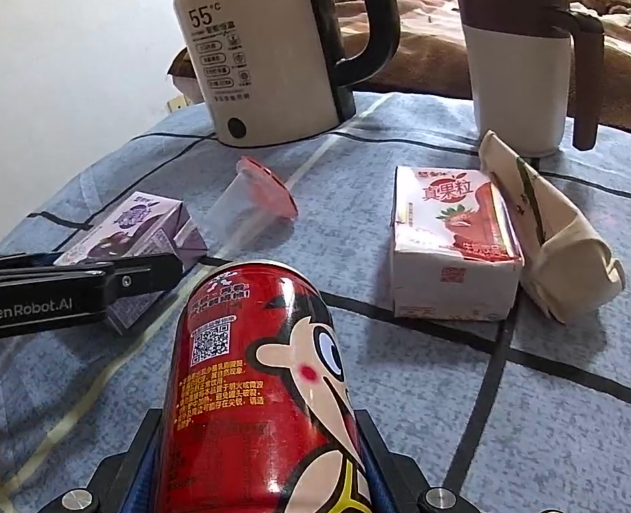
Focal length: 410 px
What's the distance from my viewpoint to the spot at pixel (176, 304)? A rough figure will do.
Around 0.20 m.
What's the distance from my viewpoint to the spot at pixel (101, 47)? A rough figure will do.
Around 1.17 m.
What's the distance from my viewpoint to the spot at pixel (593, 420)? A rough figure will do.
Around 0.12 m.
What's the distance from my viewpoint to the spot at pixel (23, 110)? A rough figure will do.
Around 0.99 m.
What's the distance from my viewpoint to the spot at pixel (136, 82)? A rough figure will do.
Around 1.33 m.
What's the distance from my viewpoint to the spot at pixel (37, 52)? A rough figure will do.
Around 0.97 m.
